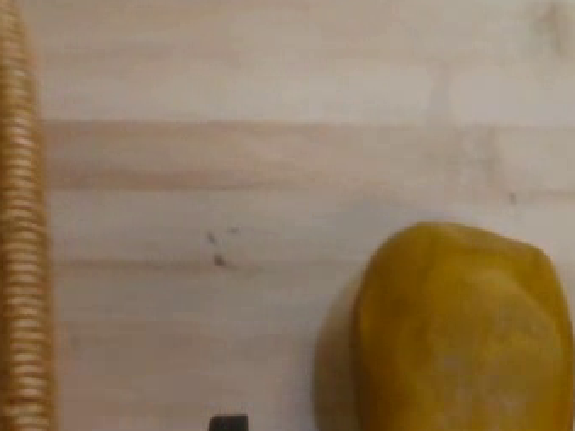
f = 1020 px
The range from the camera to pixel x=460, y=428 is twenty-five centimetres.
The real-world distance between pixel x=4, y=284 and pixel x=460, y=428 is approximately twelve centimetres.
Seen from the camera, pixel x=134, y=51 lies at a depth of thirty-five centimetres.
